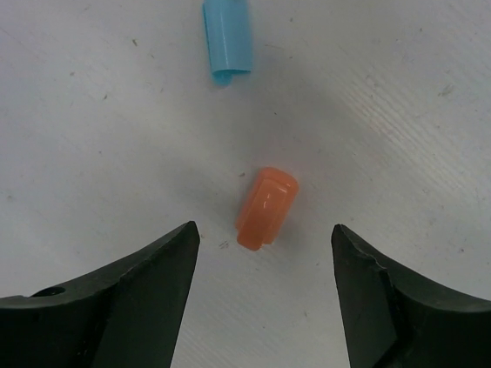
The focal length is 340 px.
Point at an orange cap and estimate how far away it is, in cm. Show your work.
Position in the image: (273, 192)
Endpoints: (247, 247), (283, 171)
Size in pixels = sqrt((283 - 247)^2 + (247 - 171)^2) = 84 px
True size ≈ 4.6 cm
Depth = focal length * true size / size in pixels = 340 * 4.6 / 84 = 18.6 cm
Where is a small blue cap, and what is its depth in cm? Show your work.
Position in the image: (225, 5)
Endpoints: (206, 36), (251, 32)
Size in pixels = sqrt((251 - 206)^2 + (36 - 32)^2) = 45 px
True size ≈ 2.3 cm
Depth = focal length * true size / size in pixels = 340 * 2.3 / 45 = 17.4 cm
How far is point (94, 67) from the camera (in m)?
0.193
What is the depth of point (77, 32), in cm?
19.0
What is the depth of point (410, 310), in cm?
6.6
